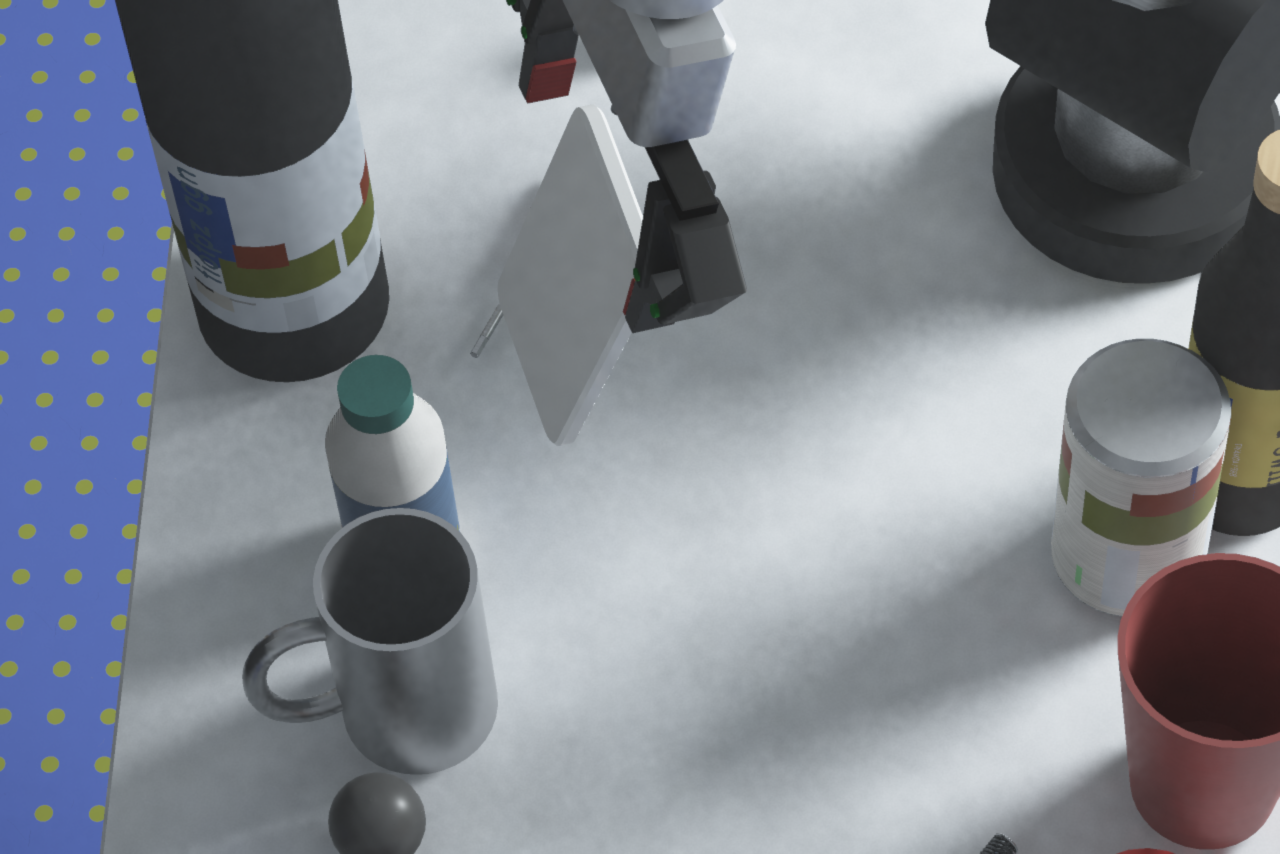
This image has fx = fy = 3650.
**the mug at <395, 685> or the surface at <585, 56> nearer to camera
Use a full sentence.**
In this photo, of the mug at <395, 685> and the surface at <585, 56>, the one closer to the camera is the mug at <395, 685>.

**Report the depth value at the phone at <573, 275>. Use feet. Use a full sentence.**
The camera sees the phone at <573, 275> at a depth of 4.1 ft.

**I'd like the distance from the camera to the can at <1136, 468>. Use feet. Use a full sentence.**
The can at <1136, 468> lies at roughly 4.8 ft from the camera.

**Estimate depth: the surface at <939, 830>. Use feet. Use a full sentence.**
Relative to the camera, the surface at <939, 830> sits at a depth of 4.9 ft.

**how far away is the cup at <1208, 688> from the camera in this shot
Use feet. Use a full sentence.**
The cup at <1208, 688> sits 4.9 ft from the camera.

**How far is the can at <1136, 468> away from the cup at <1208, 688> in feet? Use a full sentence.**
Measured point to point, the can at <1136, 468> and the cup at <1208, 688> are 0.4 ft apart.

